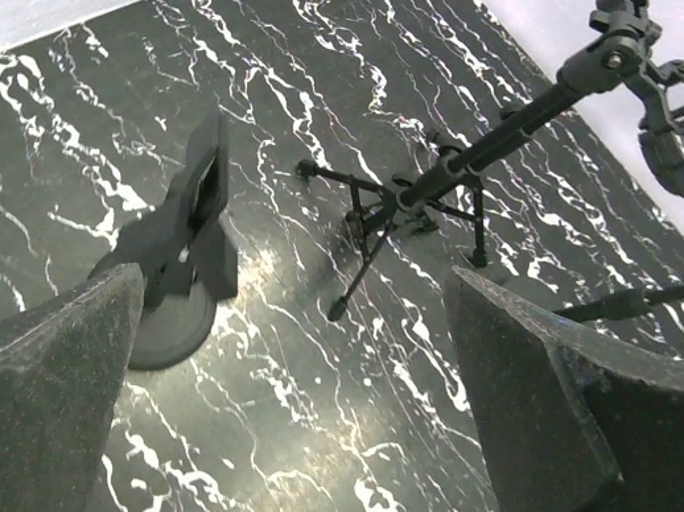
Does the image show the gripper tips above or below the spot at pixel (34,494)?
above

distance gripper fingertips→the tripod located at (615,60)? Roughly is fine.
22 cm

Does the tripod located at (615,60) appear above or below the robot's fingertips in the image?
above

